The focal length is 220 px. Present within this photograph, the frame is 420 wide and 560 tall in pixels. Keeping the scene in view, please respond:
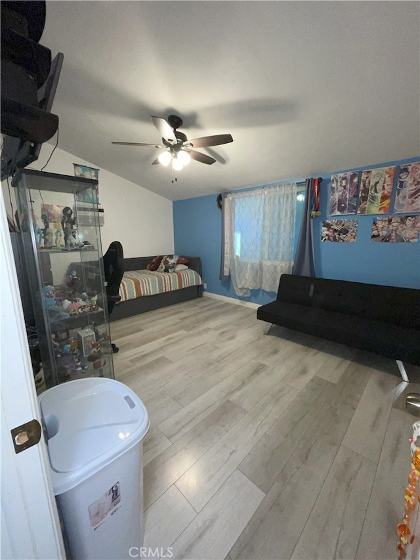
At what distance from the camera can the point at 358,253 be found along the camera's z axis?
9.04 feet

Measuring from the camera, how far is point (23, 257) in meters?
1.59

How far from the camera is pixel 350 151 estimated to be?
2.36m

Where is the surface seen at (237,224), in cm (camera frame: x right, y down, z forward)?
(49, -101, 389)

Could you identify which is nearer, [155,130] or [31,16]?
[31,16]

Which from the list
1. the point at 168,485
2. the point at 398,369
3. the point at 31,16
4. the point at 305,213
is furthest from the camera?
the point at 305,213

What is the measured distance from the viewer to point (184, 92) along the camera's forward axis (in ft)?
6.13

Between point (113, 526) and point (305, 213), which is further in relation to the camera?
point (305, 213)

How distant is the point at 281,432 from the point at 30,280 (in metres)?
2.12

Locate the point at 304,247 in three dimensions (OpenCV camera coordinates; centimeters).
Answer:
(136, -47, 311)

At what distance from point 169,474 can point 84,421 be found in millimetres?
765

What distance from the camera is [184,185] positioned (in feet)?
13.1

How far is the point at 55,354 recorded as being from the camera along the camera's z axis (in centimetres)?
169

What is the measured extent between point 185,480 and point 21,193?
205 centimetres

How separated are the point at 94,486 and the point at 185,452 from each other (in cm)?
85

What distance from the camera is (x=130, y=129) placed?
8.36 ft

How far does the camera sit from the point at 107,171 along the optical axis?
3979mm

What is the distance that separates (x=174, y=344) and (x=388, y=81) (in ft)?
9.90

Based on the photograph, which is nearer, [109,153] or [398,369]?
[398,369]

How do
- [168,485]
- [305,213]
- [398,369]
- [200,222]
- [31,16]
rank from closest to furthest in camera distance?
[31,16] → [168,485] → [398,369] → [305,213] → [200,222]

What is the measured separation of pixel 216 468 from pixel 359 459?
897 mm

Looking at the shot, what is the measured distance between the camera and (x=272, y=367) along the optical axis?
87.7 inches

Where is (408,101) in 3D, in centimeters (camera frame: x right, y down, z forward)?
(153, -138, 166)
